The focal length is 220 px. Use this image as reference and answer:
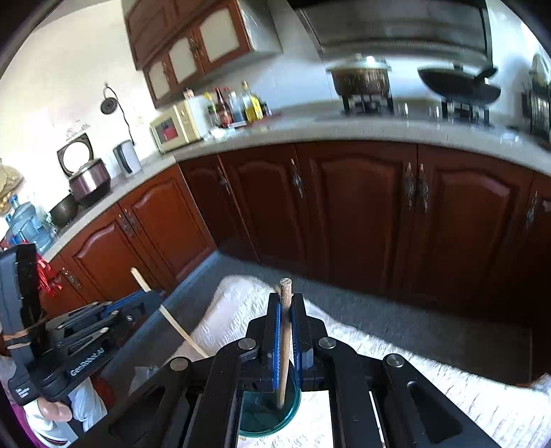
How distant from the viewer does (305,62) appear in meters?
0.96

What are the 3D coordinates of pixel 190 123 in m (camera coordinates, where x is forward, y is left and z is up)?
(1.192, 0.526, 0.635)

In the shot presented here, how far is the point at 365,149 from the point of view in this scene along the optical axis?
1.903 ft

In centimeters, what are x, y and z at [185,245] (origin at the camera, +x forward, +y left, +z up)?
(129.5, 57.1, -12.9)

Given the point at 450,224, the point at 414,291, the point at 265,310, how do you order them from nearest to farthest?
the point at 265,310
the point at 450,224
the point at 414,291

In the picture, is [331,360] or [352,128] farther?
[352,128]

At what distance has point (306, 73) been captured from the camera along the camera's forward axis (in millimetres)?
1002

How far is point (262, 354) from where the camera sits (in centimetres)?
7.3

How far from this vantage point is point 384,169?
0.58 metres

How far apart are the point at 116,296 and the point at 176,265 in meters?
0.44

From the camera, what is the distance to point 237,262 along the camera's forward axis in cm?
143.5

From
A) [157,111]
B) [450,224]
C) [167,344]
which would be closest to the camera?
[450,224]

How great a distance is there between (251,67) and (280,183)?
921mm

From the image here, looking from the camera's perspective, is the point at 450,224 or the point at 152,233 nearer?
the point at 450,224

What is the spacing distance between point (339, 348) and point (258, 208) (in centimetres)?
95.1

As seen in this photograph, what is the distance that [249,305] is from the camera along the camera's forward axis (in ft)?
1.35

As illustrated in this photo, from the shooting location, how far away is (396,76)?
0.75 metres

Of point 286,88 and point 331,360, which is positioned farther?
point 286,88

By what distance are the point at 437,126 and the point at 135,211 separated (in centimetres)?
131.1

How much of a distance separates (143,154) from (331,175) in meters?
1.46

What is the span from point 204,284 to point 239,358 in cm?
139.1

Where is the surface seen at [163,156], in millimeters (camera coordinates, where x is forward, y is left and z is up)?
(1293, 757, 472)

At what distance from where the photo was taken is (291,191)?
84.1 centimetres
